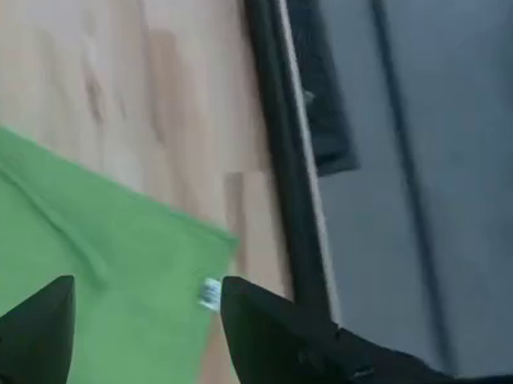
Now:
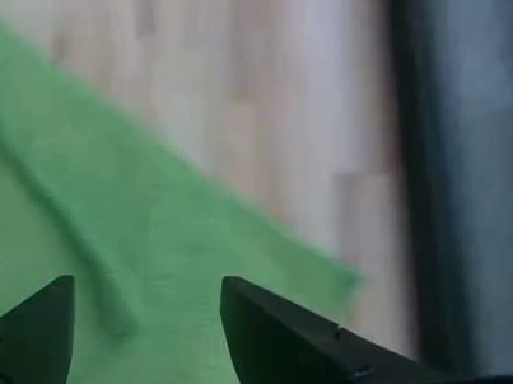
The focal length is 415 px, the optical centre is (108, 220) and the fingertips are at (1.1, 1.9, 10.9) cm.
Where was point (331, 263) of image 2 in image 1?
[227, 235]
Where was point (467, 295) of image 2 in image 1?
[321, 247]
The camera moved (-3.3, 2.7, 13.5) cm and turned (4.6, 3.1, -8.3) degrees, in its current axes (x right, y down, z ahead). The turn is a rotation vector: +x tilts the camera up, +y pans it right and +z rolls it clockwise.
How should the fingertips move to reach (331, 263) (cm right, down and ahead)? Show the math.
Same point in image 1: (227, 235)
Lens distortion: small
Corrected for the turn = (227, 235) rotated by (-4.6, -3.1, 8.3) degrees = (198, 283)
Shift in x = 198 − 331 = -133 px
Pixels from centre = 198 − 108 = 90 px
Depth = (focal length × move right − pixels from centre × move ahead) / shift = (415 × (-3.3) − 90 × 13.5) / (-133) = (-1369.5 − 1215) / (-133) = -2584.5 / (-133) = 19.4 cm
Right of the camera = (x − centre x) × depth / focal length = (331 − 108) × 19.4 / 415 = 10.4 cm
Down from the camera = (y − centre y) × depth / focal length = (263 − 220) × 19.4 / 415 = 2.0 cm
Offset = (right, down, depth) − fingertips = (10.4, 2.0, 19.4) − (1.1, 1.9, 10.9) = (9.3, 0.1, 8.5) cm
Between the fingers? no
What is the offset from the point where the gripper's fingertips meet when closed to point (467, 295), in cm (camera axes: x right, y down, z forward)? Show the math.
Same point in image 1: (321, 247)
Lens distortion: small
Corrected for the turn = (321, 247) rotated by (-4.6, -3.1, 8.3) degrees = (287, 308)
Shift in x = 287 − 467 = -180 px
Pixels from centre = 287 − 108 = 179 px
Depth = (focal length × move right − pixels from centre × move ahead) / shift = (415 × (-3.3) − 179 × 13.5) / (-180) = (-1369.5 − 2416.5) / (-180) = -3786 / (-180) = 21.0 cm
Right of the camera ≈ 18.4 cm
Down from the camera ≈ 3.9 cm
Offset = (right, down, depth) − fingertips = (18.4, 3.9, 21.0) − (1.1, 1.9, 10.9) = (17.3, 2.0, 10.1) cm
Between the fingers? no
